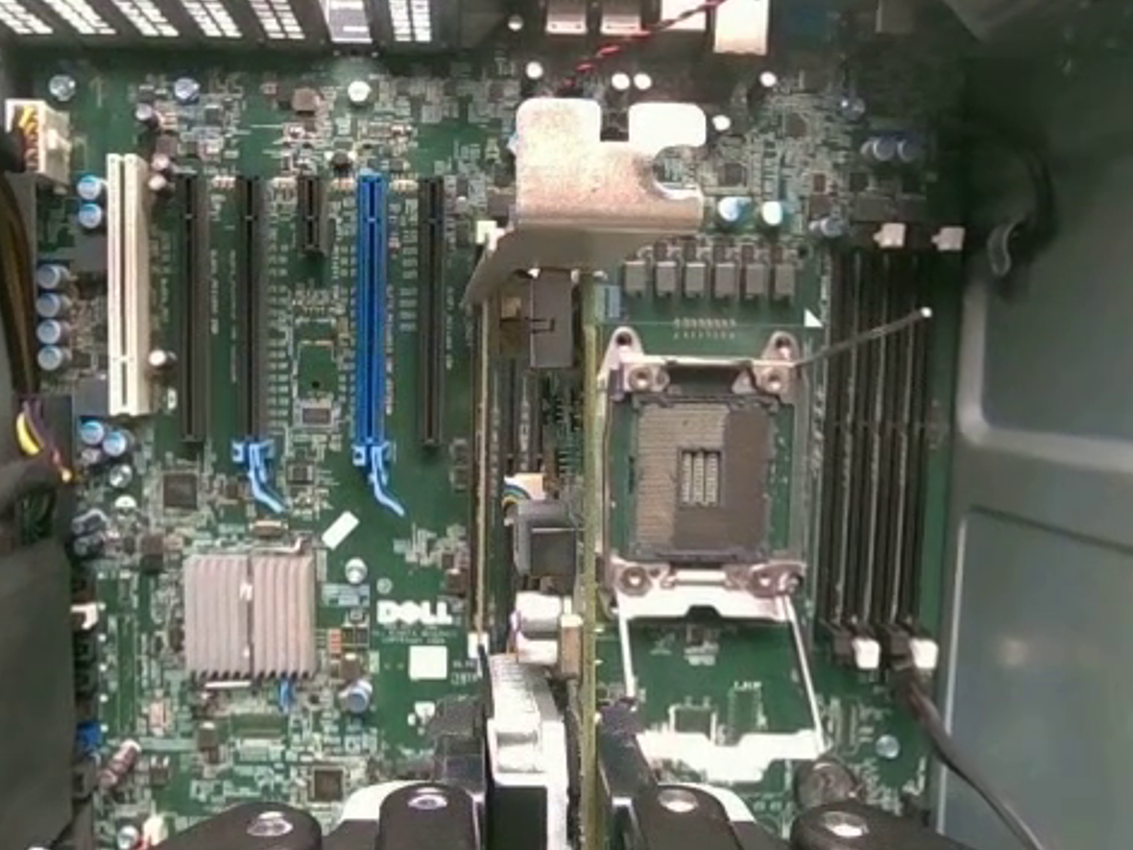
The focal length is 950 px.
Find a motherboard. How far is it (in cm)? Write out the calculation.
Location: (349, 469)
Edges: (75, 444), (945, 409)
Apparent size = sqrt((945 - 75)**2 + (444 - 409)**2) = 871 px
Physical size ~ 30.6 cm
Depth = focal length * physical size / apparent size = 950 * 30.6 / 871 = 33.4 cm
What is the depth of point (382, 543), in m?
0.333
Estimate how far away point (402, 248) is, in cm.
32.3
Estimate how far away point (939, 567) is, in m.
0.340
